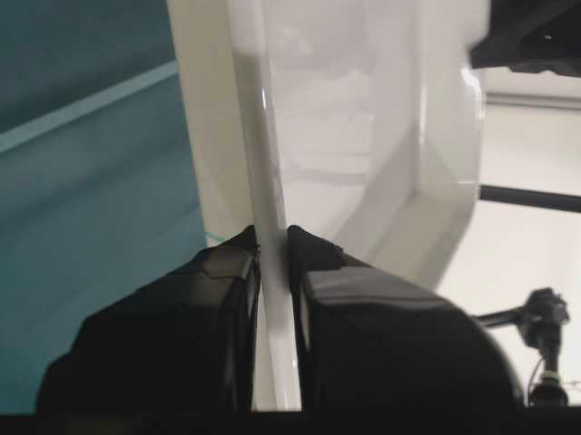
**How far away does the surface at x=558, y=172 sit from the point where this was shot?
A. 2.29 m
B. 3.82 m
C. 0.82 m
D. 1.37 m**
D

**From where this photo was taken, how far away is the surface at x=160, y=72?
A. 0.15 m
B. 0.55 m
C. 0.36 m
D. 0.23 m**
B

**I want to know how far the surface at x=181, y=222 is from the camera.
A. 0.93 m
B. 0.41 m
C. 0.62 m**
C

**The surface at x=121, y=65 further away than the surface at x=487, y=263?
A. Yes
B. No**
B

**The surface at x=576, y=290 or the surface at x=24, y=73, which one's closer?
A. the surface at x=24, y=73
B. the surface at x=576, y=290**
A

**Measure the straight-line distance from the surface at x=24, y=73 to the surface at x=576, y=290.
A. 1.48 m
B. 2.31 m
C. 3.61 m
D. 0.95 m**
A

